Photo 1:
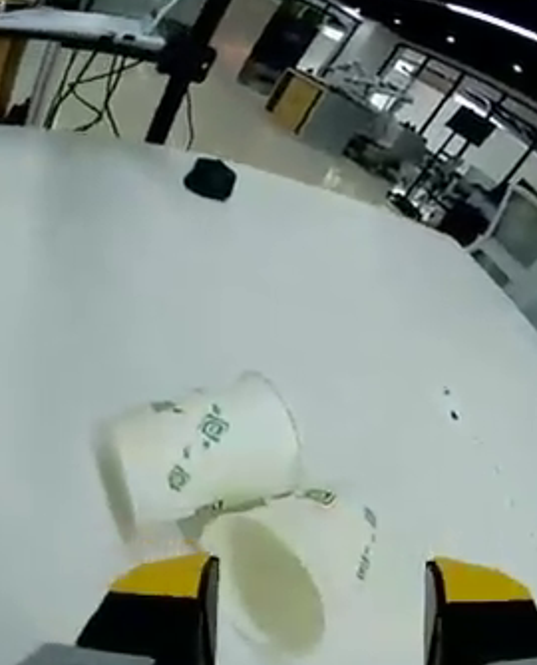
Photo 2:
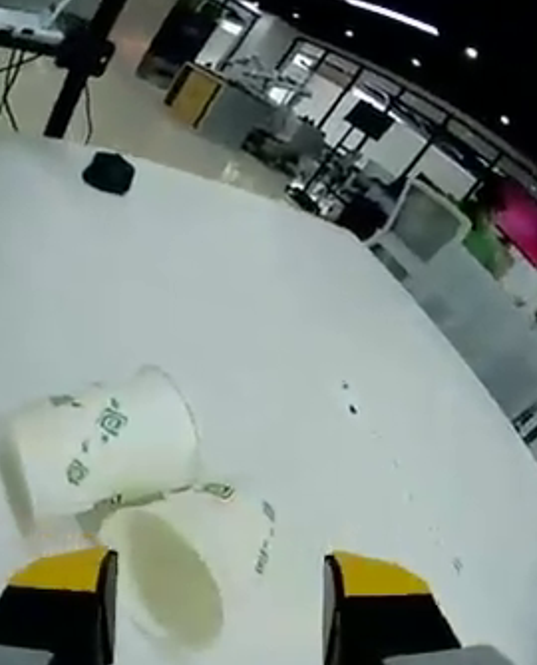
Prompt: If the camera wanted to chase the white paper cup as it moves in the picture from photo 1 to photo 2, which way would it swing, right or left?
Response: left

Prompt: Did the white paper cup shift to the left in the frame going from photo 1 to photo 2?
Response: yes

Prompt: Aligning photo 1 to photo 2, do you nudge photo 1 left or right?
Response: left

